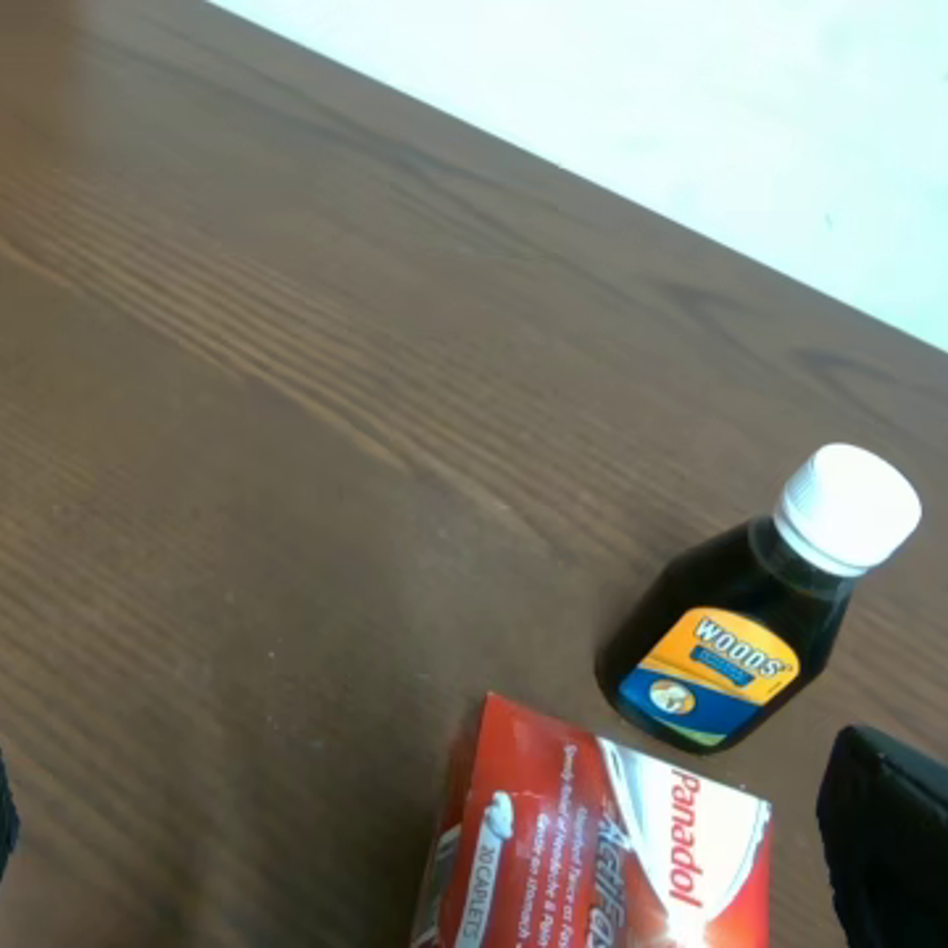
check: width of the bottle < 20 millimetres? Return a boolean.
false
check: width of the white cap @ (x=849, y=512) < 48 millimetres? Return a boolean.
true
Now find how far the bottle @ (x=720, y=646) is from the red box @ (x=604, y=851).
70 millimetres
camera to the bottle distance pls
247 millimetres
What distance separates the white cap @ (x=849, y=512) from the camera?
213 millimetres
